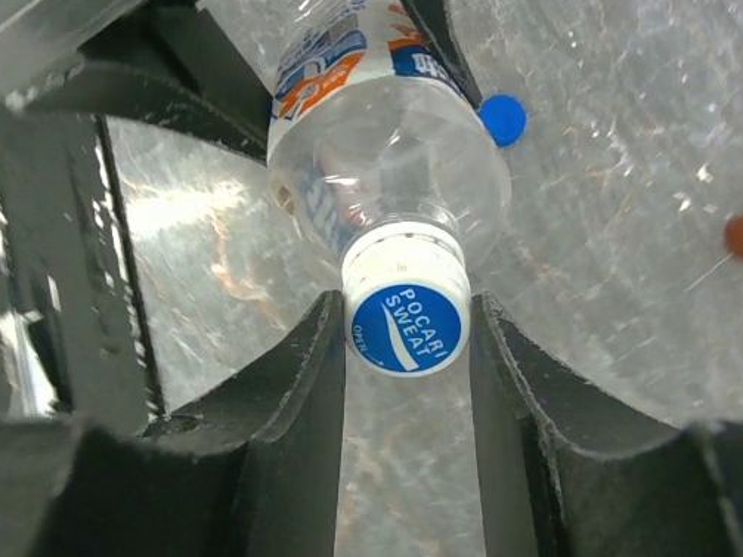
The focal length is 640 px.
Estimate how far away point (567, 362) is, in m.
0.378
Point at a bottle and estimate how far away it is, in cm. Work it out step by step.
Position in the image: (386, 167)
Opposite edges: (293, 216), (479, 122)
Size in the image = √((479 − 293)² + (216 − 122)²) = 208 px
True size ≈ 5.8 cm
Depth = focal length × true size ÷ size in the image = 640 × 5.8 ÷ 208 = 17.8 cm
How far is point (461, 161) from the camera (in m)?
0.172
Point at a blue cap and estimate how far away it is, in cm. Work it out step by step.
Position in the image: (504, 118)
Opposite edges: (490, 97), (517, 137)
Size in the image = √((517 − 490)² + (137 − 97)²) = 48 px
True size ≈ 2.9 cm
Depth = focal length × true size ÷ size in the image = 640 × 2.9 ÷ 48 = 38.7 cm
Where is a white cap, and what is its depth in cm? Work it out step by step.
Position in the image: (403, 268)
Opposite edges: (402, 222), (411, 375)
Size in the image = √((411 − 402)² + (375 − 222)²) = 153 px
True size ≈ 3.6 cm
Depth = focal length × true size ÷ size in the image = 640 × 3.6 ÷ 153 = 15.1 cm
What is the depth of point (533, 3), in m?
0.411
